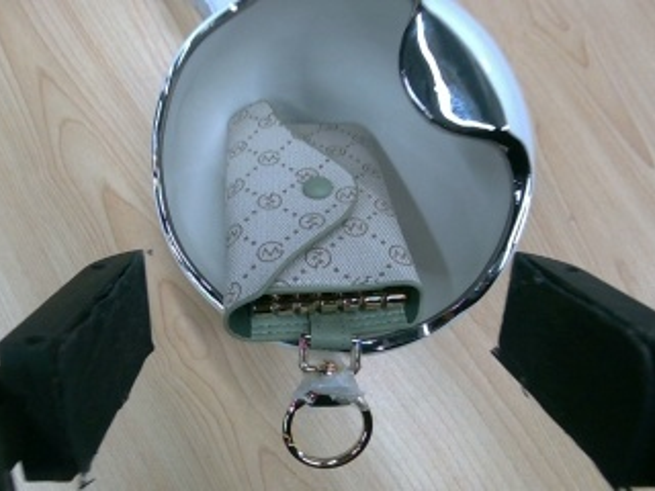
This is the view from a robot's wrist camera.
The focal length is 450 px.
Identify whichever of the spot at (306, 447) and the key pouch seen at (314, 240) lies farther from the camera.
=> the spot at (306, 447)
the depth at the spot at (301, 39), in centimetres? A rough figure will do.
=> 18 centimetres
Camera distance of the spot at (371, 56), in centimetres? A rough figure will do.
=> 18 centimetres
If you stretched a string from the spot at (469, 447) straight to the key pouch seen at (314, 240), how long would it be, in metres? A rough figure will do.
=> 0.16 metres
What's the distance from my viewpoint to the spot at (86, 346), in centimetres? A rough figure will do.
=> 7 centimetres
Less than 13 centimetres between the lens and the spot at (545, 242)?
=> no
